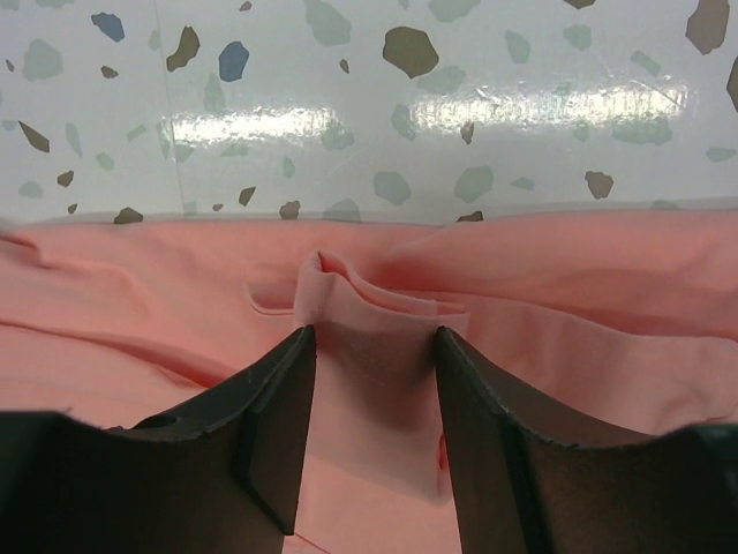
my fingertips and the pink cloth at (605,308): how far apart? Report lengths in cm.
The pink cloth at (605,308) is 8.9 cm away.
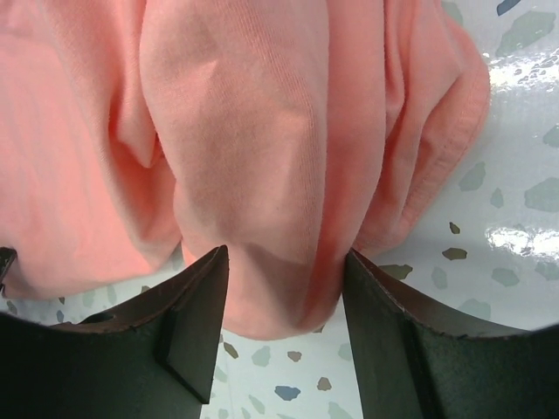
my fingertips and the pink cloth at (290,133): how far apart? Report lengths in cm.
The pink cloth at (290,133) is 6.3 cm away.
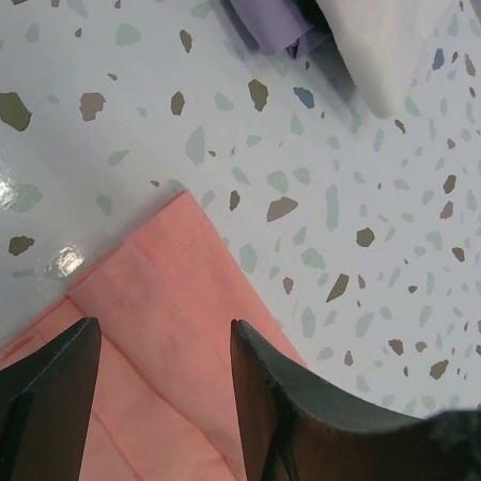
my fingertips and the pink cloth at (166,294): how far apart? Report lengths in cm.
The pink cloth at (166,294) is 8.3 cm away.
